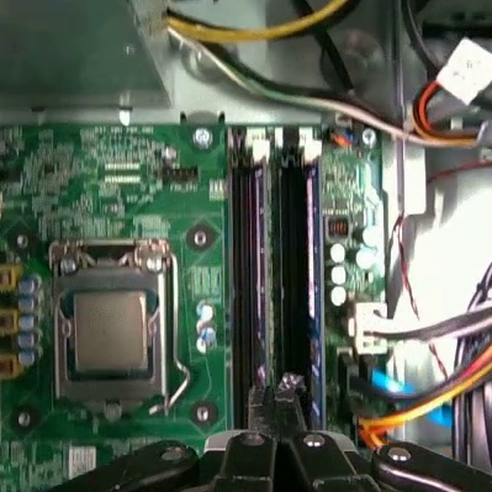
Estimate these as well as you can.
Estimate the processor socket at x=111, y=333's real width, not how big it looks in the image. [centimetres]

about 3.0 centimetres

